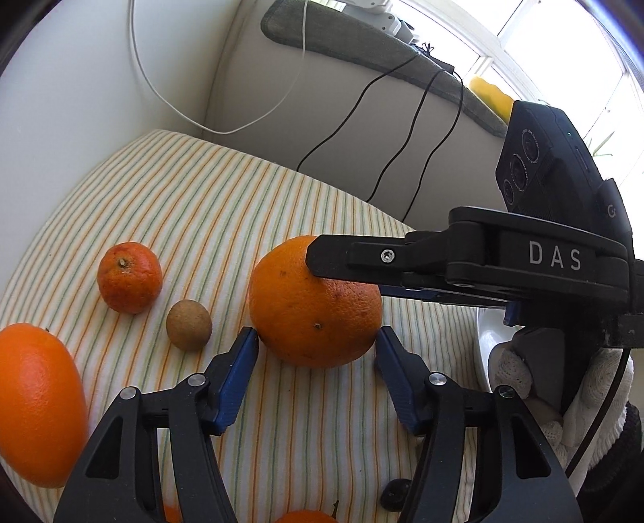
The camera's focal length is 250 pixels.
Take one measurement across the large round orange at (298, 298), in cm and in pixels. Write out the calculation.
Physical span ~ 6.8 cm
Endpoints: (256, 265), (365, 351)
Span in pixels = sqrt((365 - 256)**2 + (351 - 265)**2) = 139 px
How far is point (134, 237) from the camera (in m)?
0.132
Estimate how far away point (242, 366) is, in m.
0.089
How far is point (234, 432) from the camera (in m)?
0.100
